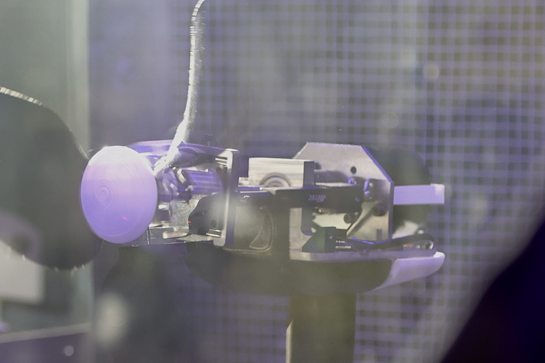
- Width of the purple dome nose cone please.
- roughly 1.5 inches
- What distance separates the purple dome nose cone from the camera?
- It's about 16.0 inches away.
